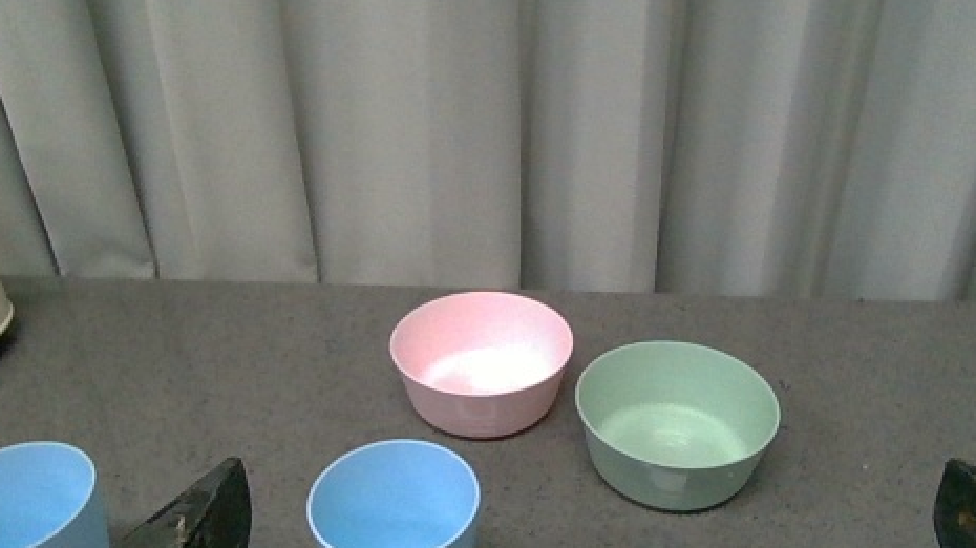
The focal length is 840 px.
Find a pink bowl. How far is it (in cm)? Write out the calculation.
Location: (479, 355)
Edges: (395, 365), (565, 365)
Size in pixels = 565 - 395 = 170 px
Actual size: about 11.3 cm
Depth = focal length * actual size / size in pixels = 840 * 11.3 / 170 = 55.8 cm
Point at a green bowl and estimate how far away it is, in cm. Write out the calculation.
Location: (681, 418)
Edges: (580, 377), (756, 465)
Size in pixels = sqrt((756 - 580)^2 + (465 - 377)^2) = 197 px
Actual size: about 12.0 cm
Depth = focal length * actual size / size in pixels = 840 * 12.0 / 197 = 51.2 cm
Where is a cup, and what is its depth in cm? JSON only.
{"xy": [391, 513], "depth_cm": 41.7}
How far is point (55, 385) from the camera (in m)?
0.591
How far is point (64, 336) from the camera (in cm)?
64.4
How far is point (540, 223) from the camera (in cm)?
71.0
